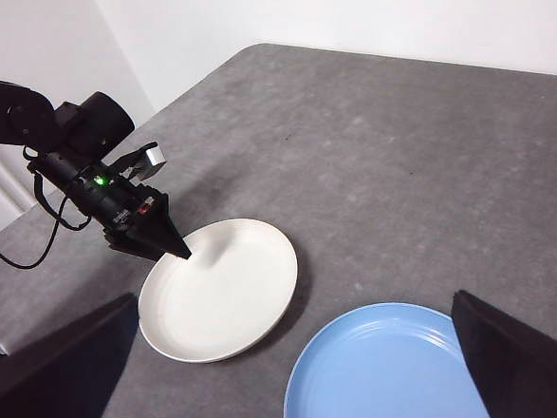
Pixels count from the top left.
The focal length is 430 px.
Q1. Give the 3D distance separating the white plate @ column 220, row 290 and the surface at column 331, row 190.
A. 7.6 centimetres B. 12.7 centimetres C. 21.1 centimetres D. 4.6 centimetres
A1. C

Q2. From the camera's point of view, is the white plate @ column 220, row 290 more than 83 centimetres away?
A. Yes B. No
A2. B

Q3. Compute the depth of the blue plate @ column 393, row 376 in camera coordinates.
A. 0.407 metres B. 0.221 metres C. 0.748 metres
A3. A

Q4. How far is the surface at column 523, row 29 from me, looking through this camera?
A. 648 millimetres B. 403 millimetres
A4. A

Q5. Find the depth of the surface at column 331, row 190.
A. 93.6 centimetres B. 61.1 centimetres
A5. B

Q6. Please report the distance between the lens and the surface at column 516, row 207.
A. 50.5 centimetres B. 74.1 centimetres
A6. A

